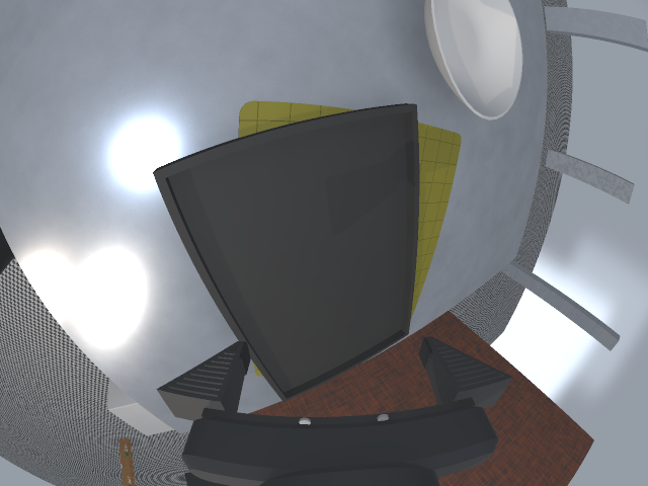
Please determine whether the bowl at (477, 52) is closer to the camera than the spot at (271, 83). No
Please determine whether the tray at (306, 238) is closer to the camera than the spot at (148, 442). Yes
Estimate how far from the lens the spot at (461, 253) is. Close to 35.1 centimeters.
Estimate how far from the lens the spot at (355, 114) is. I'd estimate 16.9 centimeters.
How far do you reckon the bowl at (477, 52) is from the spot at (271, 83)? ~23.6 centimeters
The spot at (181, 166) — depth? 13.4 centimeters.
